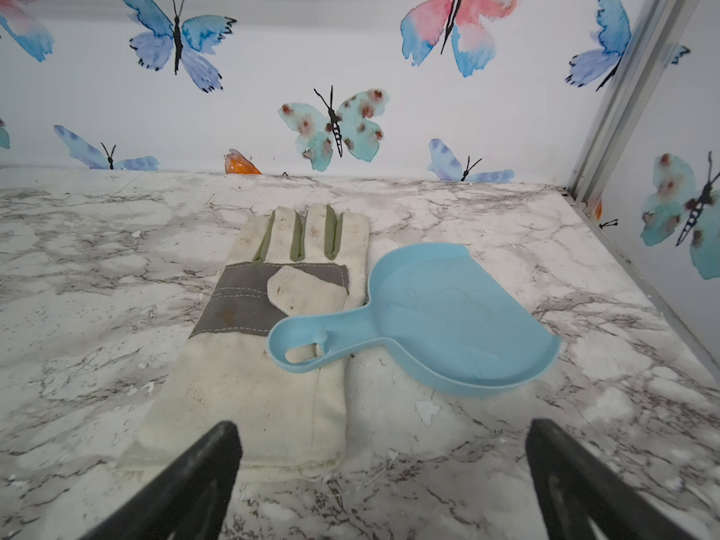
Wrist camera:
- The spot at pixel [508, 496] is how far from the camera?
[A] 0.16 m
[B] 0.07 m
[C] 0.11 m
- A
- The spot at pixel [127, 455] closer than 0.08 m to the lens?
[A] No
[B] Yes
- A
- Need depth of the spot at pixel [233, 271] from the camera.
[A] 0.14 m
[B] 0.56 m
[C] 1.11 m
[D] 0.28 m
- D
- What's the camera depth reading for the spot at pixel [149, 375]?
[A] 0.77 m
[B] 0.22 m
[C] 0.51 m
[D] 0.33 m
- B
